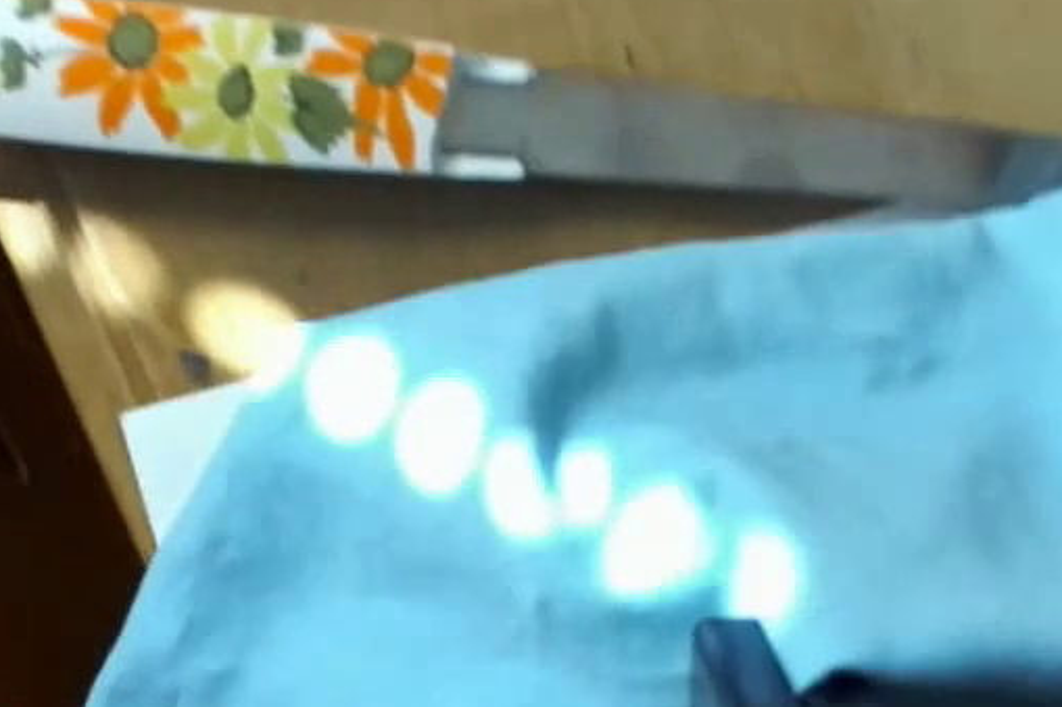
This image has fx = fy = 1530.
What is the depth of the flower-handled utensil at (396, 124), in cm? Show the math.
Real size ≈ 2.0 cm
Edge pixels: (391, 173), (405, 38)
Apparent size = √((405 - 391)² + (173 - 38)²) = 136 px
Depth = focal length · real size / apparent size = 1530 · 2.0 / 136 = 22.5 cm
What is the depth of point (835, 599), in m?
0.165
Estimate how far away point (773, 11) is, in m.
0.248
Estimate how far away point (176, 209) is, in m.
0.241
